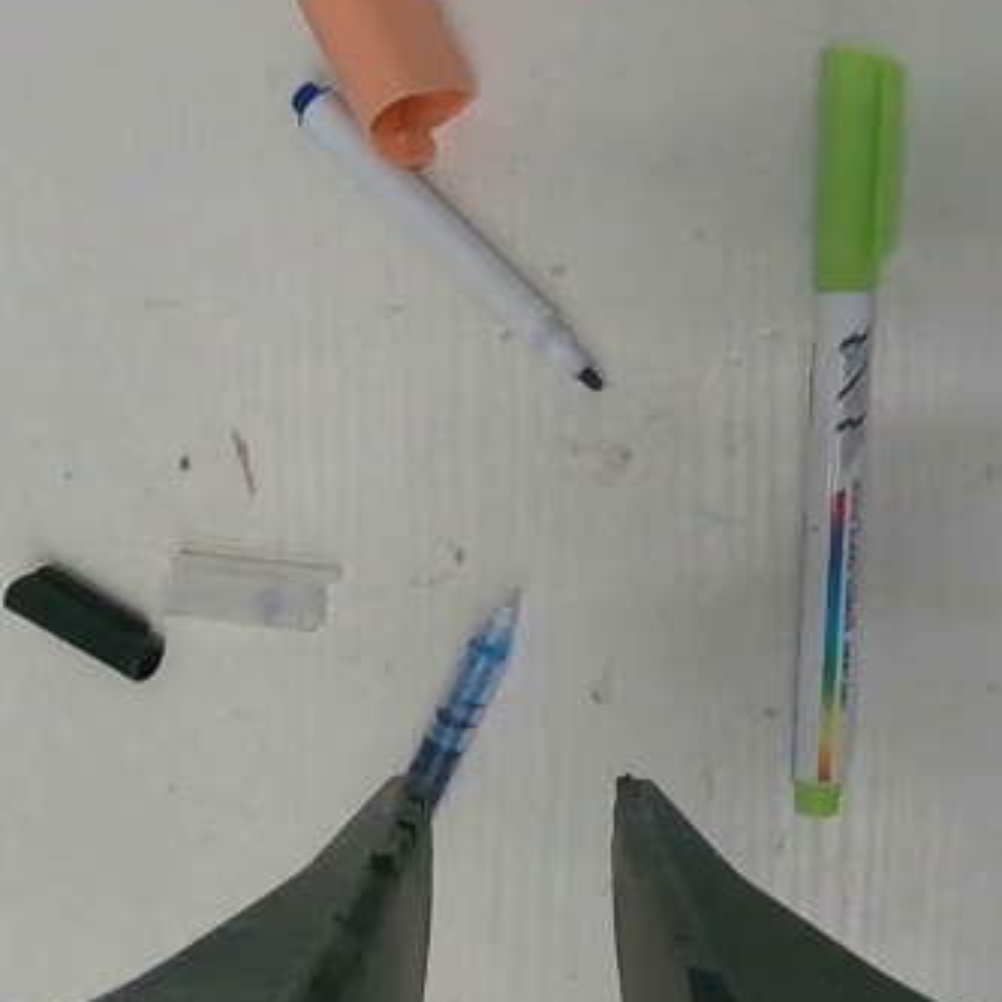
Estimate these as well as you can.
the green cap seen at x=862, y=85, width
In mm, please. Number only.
14
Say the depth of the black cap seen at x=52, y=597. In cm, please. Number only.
28.8
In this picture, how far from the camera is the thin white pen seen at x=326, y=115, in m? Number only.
0.236
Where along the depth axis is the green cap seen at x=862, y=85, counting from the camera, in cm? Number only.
20.0
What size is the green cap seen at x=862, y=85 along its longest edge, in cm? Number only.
3.9
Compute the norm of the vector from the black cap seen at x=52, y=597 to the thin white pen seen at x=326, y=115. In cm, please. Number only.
13.2
